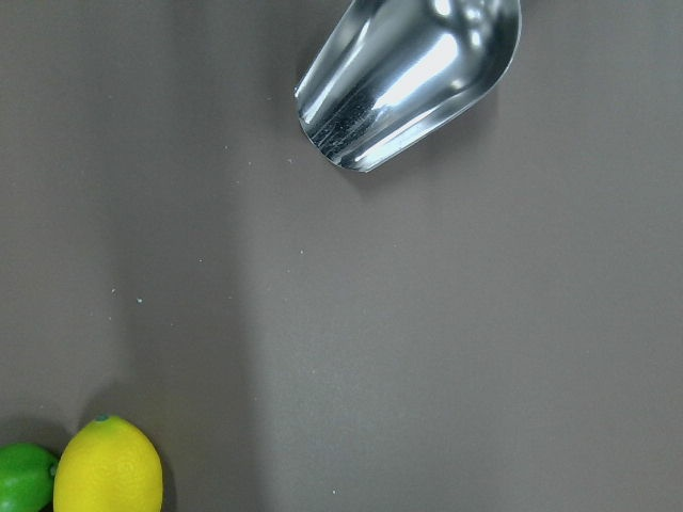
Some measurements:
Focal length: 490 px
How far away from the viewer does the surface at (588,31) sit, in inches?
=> Approx. 13.0 inches.
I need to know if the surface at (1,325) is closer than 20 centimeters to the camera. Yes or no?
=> No.
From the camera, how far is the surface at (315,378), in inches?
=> Approx. 14.1 inches.
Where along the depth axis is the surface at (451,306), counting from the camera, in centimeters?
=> Approx. 35.3 centimeters.
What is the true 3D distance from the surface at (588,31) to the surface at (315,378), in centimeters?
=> Approx. 30.4 centimeters.
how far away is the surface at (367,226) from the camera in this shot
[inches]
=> Approx. 13.5 inches.
